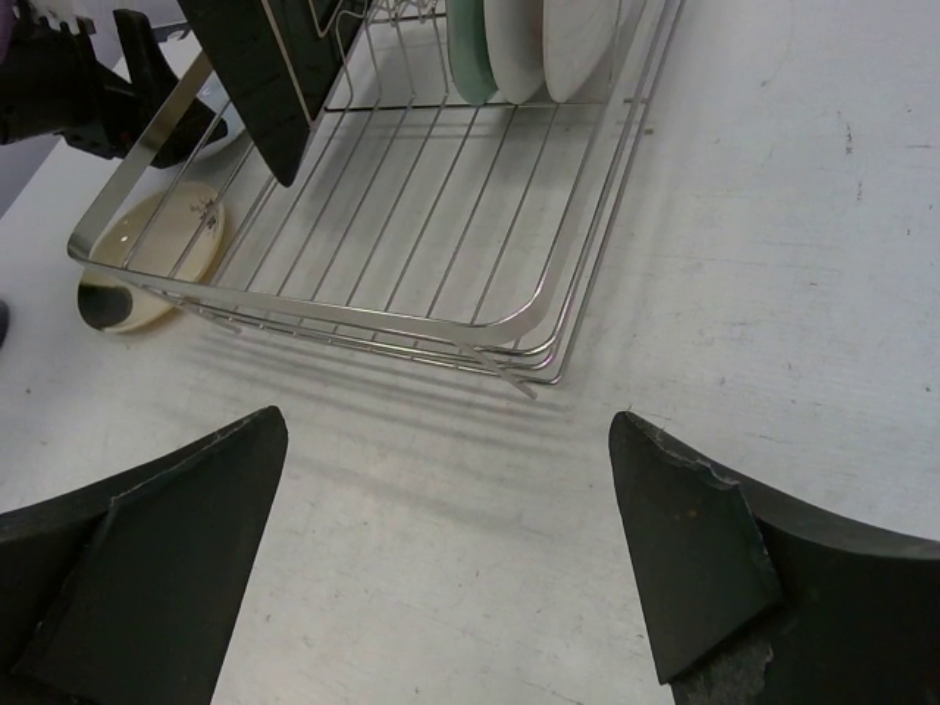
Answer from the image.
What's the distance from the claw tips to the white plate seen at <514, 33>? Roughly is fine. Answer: 25 cm
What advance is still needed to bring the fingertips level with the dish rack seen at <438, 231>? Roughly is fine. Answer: 24 cm
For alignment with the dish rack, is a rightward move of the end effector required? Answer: no
